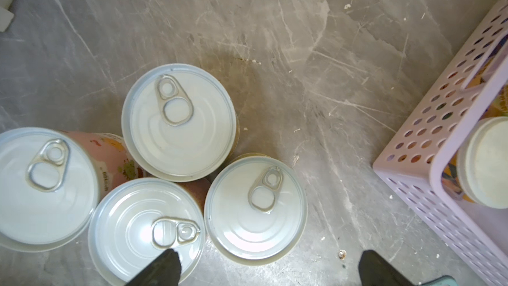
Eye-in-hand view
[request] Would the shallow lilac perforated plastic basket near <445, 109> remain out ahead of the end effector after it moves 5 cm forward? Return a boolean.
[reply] true
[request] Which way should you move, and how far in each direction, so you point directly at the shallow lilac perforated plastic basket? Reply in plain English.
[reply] 15.6 cm to the right and 4.4 cm up, roughly.
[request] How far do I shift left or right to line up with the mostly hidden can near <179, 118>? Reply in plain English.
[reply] About 6.1 cm to the left, I think.
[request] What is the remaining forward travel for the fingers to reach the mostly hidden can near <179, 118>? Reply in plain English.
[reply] Estimated 6.5 cm.
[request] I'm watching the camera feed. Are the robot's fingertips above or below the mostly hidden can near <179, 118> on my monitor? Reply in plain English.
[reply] In the picture, the robot's fingertips are below the mostly hidden can near <179, 118>.
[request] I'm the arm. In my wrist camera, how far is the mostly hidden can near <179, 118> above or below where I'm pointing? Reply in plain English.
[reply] You need 4.9 cm up.
